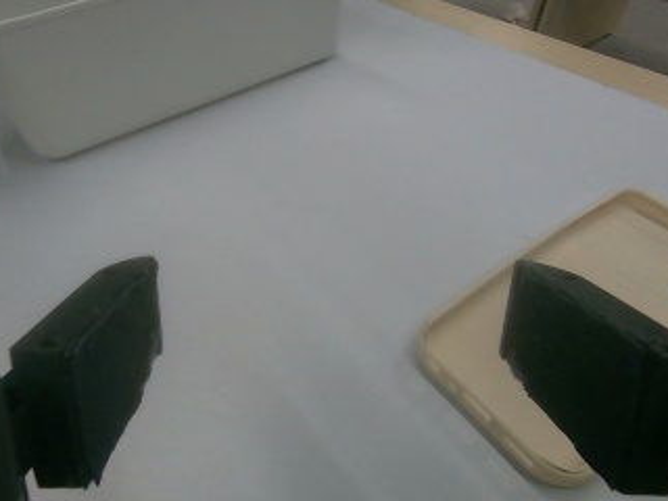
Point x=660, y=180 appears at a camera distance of 29 cm.
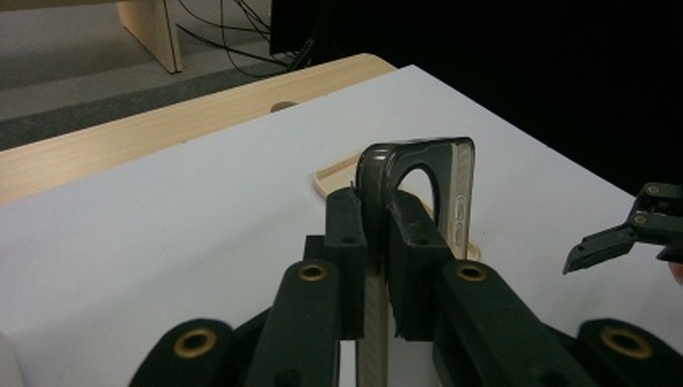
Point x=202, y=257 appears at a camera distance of 28 cm.
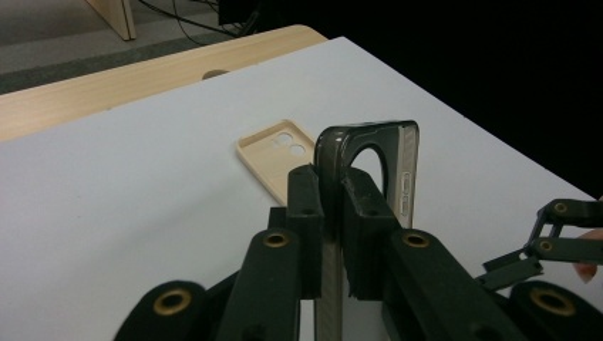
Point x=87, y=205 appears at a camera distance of 25 cm.
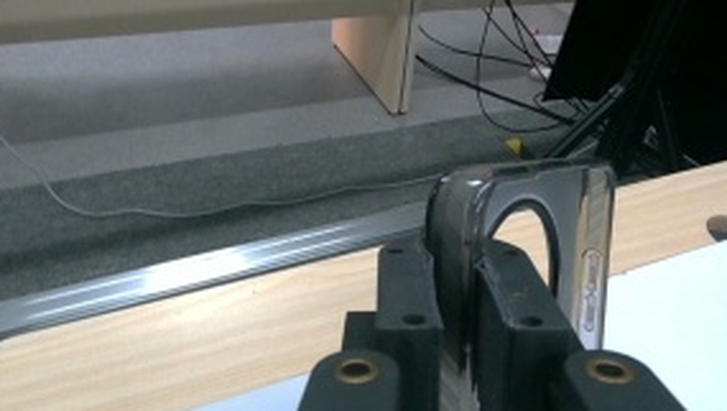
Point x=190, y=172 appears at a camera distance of 155 cm.
